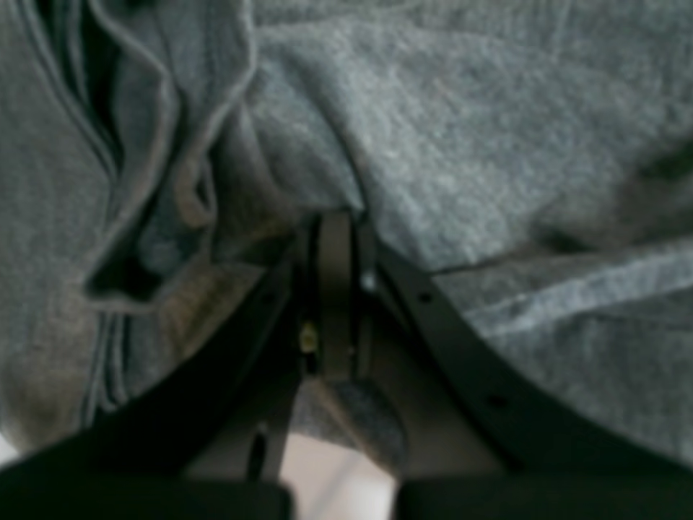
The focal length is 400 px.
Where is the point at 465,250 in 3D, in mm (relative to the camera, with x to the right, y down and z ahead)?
(35, -3, 116)

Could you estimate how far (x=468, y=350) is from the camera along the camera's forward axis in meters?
0.07

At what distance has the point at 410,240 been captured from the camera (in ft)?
0.38

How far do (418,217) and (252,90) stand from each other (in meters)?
0.06

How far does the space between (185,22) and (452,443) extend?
140 mm

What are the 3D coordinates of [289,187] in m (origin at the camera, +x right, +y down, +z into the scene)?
(-0.017, -0.022, 0.118)

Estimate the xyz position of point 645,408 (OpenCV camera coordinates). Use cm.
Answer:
(7.9, 3.9, 10.3)

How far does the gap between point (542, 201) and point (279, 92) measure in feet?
0.28

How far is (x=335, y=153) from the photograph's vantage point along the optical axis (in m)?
0.12

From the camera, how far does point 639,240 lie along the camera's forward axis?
4.32 inches

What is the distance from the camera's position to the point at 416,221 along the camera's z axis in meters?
0.11

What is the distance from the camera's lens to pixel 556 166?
0.387 feet

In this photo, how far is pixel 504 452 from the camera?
50mm

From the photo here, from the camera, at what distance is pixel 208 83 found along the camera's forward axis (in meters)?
0.12

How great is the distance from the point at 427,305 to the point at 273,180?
0.210ft

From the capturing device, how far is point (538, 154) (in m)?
0.12

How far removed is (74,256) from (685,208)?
187mm

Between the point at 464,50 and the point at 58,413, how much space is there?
0.560 ft
